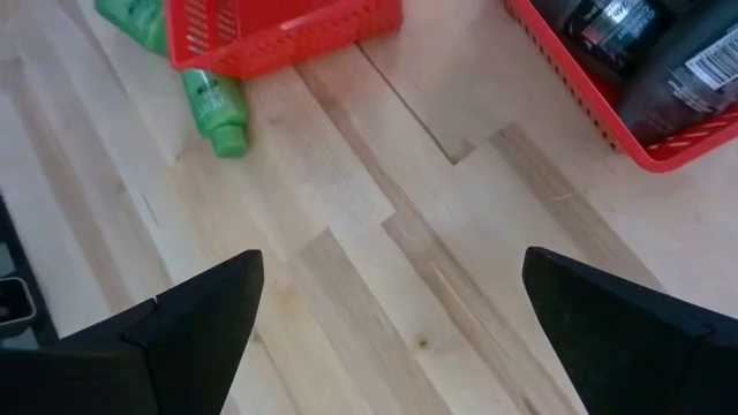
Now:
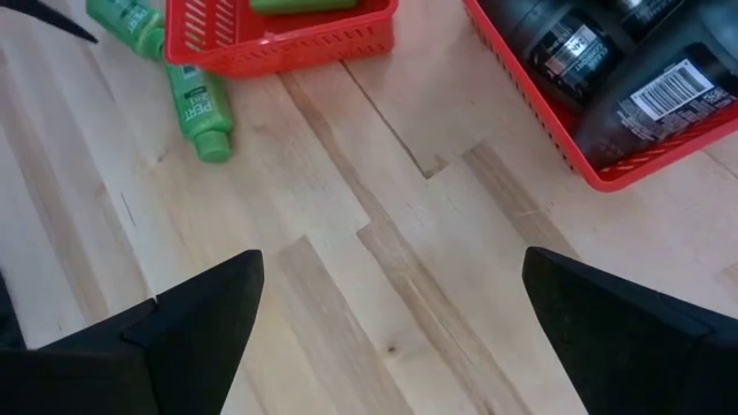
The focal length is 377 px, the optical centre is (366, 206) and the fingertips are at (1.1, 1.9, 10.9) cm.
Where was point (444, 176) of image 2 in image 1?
[472, 162]
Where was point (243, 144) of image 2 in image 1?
[259, 136]
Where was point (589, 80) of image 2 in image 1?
[631, 49]
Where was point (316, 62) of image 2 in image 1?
[328, 47]
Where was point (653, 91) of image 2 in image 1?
[713, 56]
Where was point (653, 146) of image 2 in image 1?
[710, 119]
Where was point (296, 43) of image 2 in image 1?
[303, 30]
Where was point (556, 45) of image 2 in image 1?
[594, 11]
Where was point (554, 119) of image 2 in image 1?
[594, 91]
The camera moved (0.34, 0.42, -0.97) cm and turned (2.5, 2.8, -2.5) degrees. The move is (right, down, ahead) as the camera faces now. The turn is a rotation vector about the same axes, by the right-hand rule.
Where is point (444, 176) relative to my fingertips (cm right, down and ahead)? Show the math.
In image 1: (472, 162)
Lens distortion: small
Without the rotation = (472, 162) rotated by (-2.5, -2.8, 2.5) degrees = (453, 183)
Disparity in x = 453 - 444 = 9 px, too small to triangulate
Depth: about 23.3 cm
Right of the camera = (x - centre x) * depth / focal length = (444 - 366) * 23.3 / 377 = 4.8 cm
Down from the camera = (y - centre y) * depth / focal length = (176 - 206) * 23.3 / 377 = -1.9 cm
Offset = (right, down, depth) - fingertips = (4.8, -1.9, 23.3) - (1.1, 1.9, 10.9) = (3.7, -3.8, 12.4) cm
Between the fingers? no
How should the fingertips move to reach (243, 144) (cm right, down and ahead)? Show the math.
In image 1: (259, 136)
Lens distortion: small
Without the rotation = (259, 136) rotated by (-2.5, -2.8, 2.5) degrees = (243, 147)
Disparity in y = 147 - 144 = 3 px, too small to triangulate
Depth: about 27.9 cm
Right of the camera = (x - centre x) * depth / focal length = (243 - 366) * 27.9 / 377 = -9.1 cm
Down from the camera = (y - centre y) * depth / focal length = (144 - 206) * 27.9 / 377 = -4.6 cm
Offset = (right, down, depth) - fingertips = (-9.1, -4.6, 27.9) - (1.1, 1.9, 10.9) = (-10.2, -6.5, 17.0) cm
Between the fingers? no
